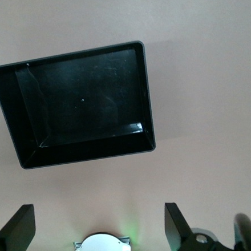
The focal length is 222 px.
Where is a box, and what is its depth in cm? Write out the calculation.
Pixel: (81, 103)
Endpoints: (65, 54), (83, 160)
Size in pixels = √((83 − 65)² + (160 − 54)²) = 108 px
Actual size ≈ 25.8 cm
Distance from the camera = focal length × actual size / size in pixels = 222 × 25.8 / 108 = 53.0 cm
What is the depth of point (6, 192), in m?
0.682
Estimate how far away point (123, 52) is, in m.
0.533
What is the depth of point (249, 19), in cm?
50.3
